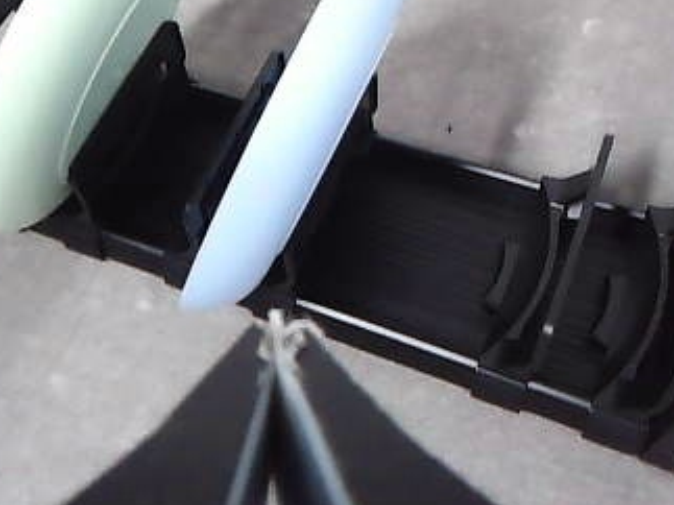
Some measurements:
Question: Depth check: is the green plate seen at <71, 42> in front of the blue plate seen at <301, 136> from the camera's point of view?
Answer: No.

Question: Depth check: is the spot at pixel <458, 80> in front of the spot at pixel <627, 435> from the camera's point of view?
Answer: No.

Question: how far away is the green plate seen at <71, 42> from the blue plate seen at <301, 136>
Give it in cm. Number only.
Answer: 11.4

